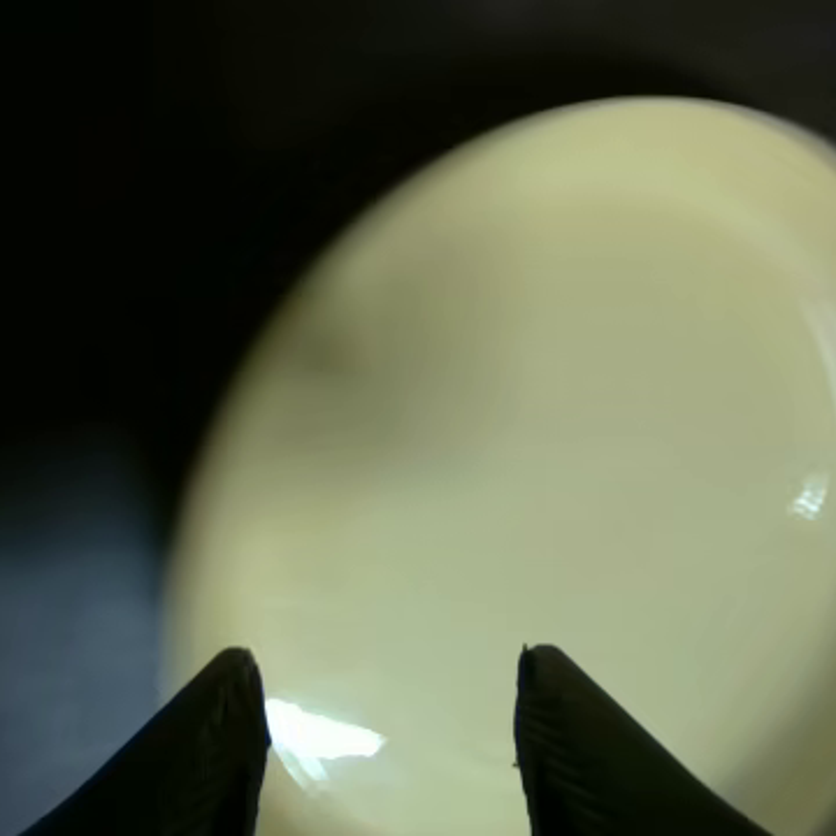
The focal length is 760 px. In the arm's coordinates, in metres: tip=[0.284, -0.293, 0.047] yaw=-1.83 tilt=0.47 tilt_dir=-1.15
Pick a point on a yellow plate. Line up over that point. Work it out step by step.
Yellow plate: pixel (600, 433)
Where the gripper would land: (278, 556)
Gap right in the image ≈ 0.068 m
Gap up in the image ≈ 0.020 m
Image right, in the arm's axes = (cos(yaw), sin(yaw)) = (cos(-1.83), sin(-1.83)) = (-0.256, -0.967)
Image up, in the arm's axes = (-sin(yaw), cos(yaw)) = (0.967, -0.256)
Move = gap right × image right + gap up × image up = 0.068 × (-0.256, -0.967) + 0.020 × (0.967, -0.256) = (0.002, -0.071) m
Goal = tip + move = (0.284, -0.293) + (0.002, -0.071) = (0.286, -0.364) m
Distance to move = √(0.002² + (-0.071)²) = 0.071 m
Lined up before the move (within 0.02 m)? 0.071 ≥ 0.02, so no
